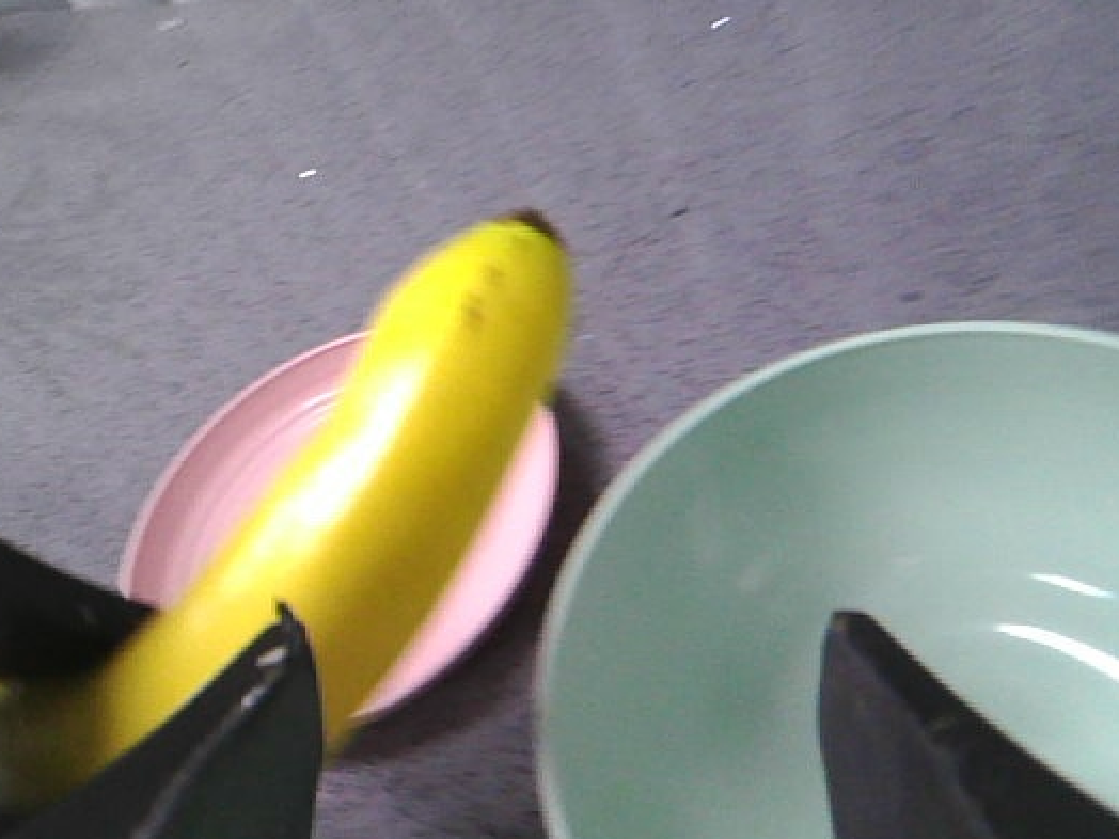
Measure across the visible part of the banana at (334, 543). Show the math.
Physical span ≈ 12.1 cm
Opposite edges: (70, 789), (566, 328)
Span in pixels = sqrt((566 - 70)^2 + (789 - 328)^2) = 677 px
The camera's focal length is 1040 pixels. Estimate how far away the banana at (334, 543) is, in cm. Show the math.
Depth = focal length * physical span / span in pixels = 1040 * 12.1 / 677 = 18.6 cm
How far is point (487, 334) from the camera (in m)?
0.19
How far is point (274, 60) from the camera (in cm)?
79.3
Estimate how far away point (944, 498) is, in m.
0.30
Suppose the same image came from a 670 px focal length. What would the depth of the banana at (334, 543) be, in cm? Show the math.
Depth = focal length * physical span / span in pixels = 670 * 12.1 / 677 = 12.0 cm
